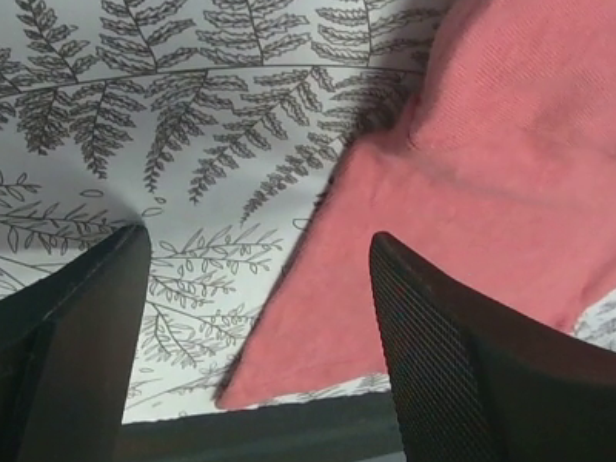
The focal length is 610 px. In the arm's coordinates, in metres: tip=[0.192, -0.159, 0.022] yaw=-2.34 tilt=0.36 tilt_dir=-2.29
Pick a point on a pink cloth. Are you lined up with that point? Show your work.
Pink cloth: at (576, 145)
Where the gripper would land: (239, 211)
Offset right in the picture ≈ 0.095 m
Offset up in the picture ≈ 0.003 m
Picture right, in the arm's axes = (cos(yaw), sin(yaw)) = (cos(-2.34), sin(-2.34)) = (-0.696, -0.718)
Picture up, in the arm's axes = (-sin(yaw), cos(yaw)) = (0.718, -0.696)
Move = offset right × picture right + offset up × picture up = 0.095 × (-0.696, -0.718) + 0.003 × (0.718, -0.696) = (-0.064, -0.070) m
New position = tip + move = (0.192, -0.159) + (-0.064, -0.070) = (0.128, -0.229) m
Distance to move = √((-0.064)² + (-0.070)²) = 0.095 m
Lined up (within 0.02 m)? 0.095 ≥ 0.02, so no
